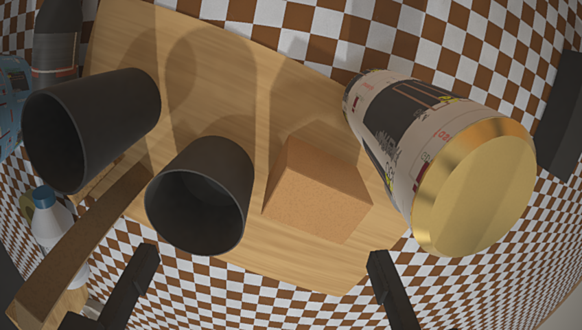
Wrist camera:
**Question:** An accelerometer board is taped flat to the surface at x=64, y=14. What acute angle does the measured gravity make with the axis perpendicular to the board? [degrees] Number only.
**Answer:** 64

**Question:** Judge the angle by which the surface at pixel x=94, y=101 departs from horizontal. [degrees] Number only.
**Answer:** 89

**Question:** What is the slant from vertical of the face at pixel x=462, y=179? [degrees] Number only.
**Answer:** 90

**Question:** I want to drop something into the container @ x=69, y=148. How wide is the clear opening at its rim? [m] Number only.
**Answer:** 0.060

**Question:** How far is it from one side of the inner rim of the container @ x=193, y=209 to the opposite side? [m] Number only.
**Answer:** 0.068

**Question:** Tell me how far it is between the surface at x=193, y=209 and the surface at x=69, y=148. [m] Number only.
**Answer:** 0.113

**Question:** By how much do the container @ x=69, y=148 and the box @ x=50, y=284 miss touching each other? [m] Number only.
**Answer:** 0.022

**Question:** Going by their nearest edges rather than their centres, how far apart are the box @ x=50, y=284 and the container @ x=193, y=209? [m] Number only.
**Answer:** 0.027

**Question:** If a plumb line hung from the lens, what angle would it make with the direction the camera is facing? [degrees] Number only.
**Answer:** 26

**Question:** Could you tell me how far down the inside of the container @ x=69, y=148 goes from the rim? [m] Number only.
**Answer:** 0.092

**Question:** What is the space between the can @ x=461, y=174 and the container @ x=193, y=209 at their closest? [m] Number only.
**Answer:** 0.078

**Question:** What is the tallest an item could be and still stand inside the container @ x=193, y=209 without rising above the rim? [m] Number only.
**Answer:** 0.060

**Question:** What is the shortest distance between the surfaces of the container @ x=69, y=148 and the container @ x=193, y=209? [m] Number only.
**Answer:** 0.029

